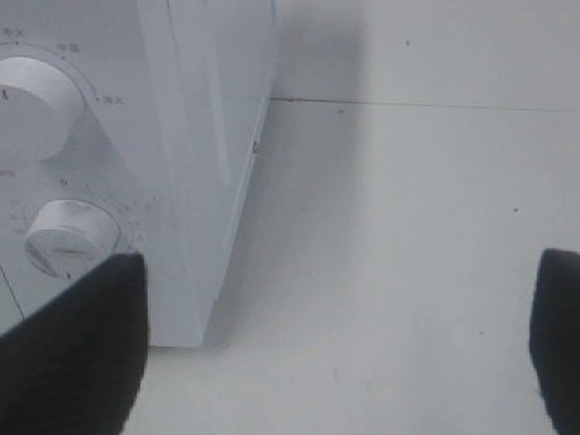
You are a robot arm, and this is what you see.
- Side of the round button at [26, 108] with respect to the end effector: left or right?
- left
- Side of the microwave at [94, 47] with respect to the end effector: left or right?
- left
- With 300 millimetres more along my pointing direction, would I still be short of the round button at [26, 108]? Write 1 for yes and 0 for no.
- 0
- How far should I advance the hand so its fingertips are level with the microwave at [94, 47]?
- Close to 141 millimetres.
